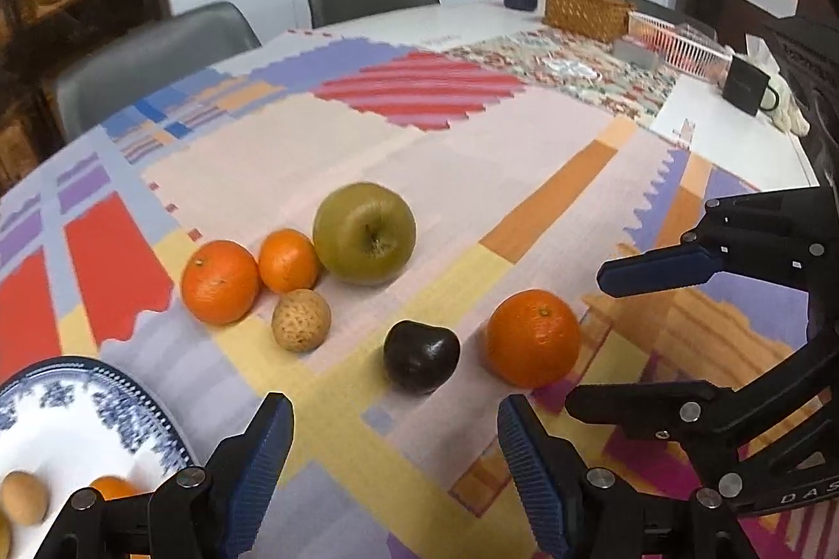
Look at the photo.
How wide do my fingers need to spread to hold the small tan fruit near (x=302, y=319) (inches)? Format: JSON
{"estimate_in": 1.0}
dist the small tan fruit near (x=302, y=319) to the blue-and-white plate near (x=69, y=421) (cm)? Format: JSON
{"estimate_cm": 13.6}
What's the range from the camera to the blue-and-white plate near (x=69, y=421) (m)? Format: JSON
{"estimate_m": 0.140}
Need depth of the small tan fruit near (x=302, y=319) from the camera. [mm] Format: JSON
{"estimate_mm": 160}
